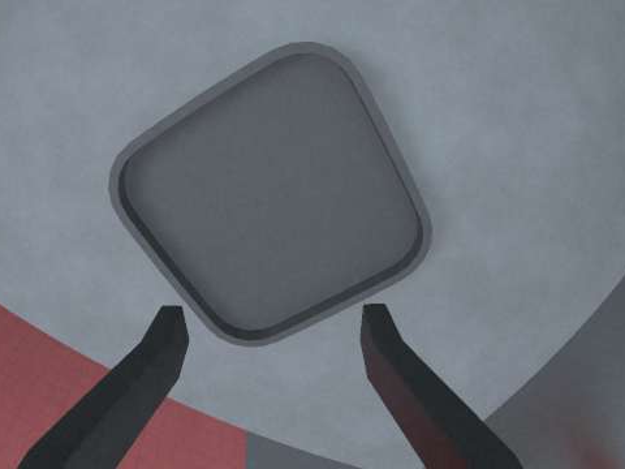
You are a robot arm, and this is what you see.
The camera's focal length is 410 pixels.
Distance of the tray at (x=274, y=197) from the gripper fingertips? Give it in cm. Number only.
9.3
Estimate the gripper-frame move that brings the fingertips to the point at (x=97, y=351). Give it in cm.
12.7 to the left / 10.1 down / 8.7 forward
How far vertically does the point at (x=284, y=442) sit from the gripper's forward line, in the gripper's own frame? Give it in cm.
19.8 down
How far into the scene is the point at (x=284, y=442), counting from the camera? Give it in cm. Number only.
29.4
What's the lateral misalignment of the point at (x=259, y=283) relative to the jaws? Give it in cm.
1.2 to the left
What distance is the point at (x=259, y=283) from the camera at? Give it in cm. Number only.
22.6
